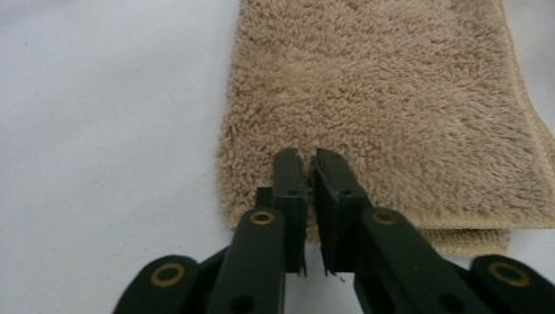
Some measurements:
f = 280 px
The image puts the surface at (380, 181) at a depth of 9.7 cm.
The distance from the camera to the surface at (34, 139) is 11.1 cm.
The surface at (537, 225) lies at roughly 9.2 cm from the camera.
